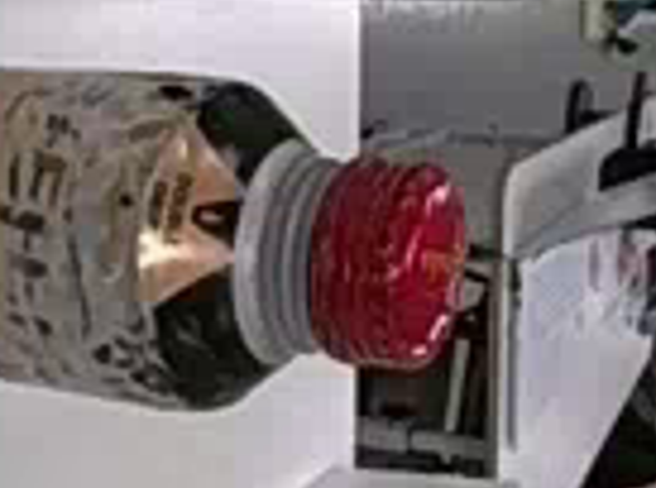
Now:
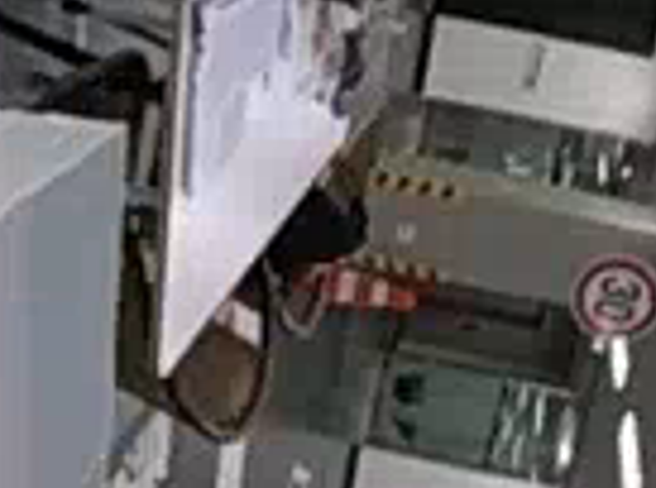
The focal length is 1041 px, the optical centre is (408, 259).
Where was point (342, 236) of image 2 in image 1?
out of view
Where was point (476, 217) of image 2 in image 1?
out of view
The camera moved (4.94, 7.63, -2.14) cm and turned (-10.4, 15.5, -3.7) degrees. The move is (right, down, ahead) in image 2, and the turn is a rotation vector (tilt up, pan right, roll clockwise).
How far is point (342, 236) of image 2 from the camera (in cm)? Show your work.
In image 1: out of view, so can't triangulate
Depth ≈ 227.9 cm
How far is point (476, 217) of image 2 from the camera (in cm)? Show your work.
In image 1: out of view, so can't triangulate
Depth ≈ 882.5 cm
